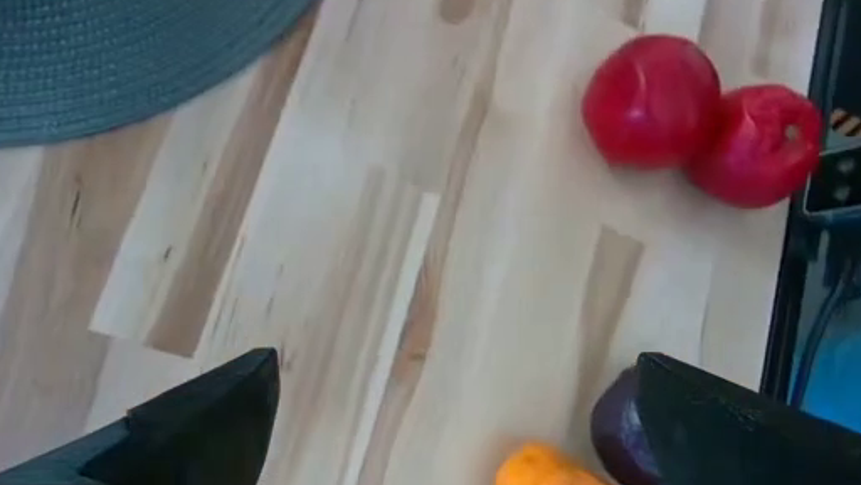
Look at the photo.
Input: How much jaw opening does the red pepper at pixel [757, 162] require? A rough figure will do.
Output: 5 cm
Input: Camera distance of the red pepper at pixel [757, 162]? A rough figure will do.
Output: 28 cm
